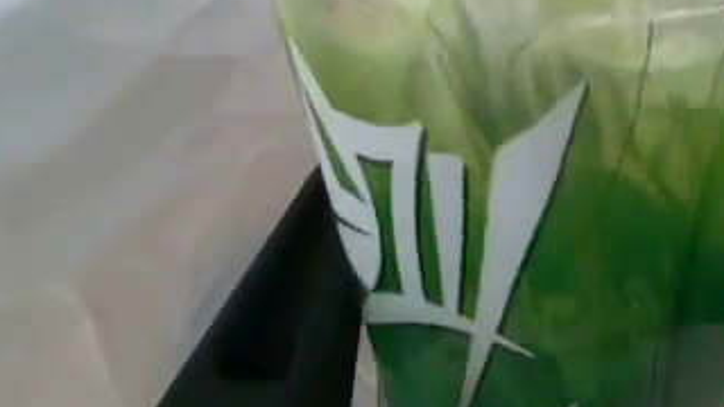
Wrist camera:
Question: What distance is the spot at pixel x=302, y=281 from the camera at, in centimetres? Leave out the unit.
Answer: 9.7

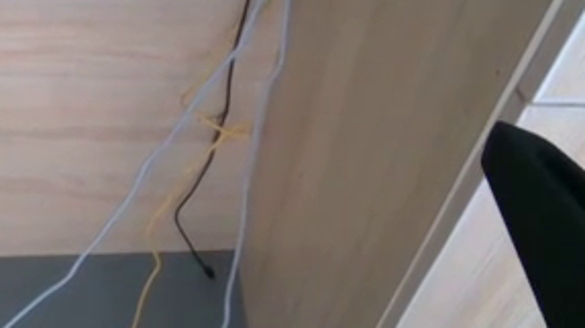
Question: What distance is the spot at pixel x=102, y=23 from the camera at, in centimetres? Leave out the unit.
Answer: 86.8

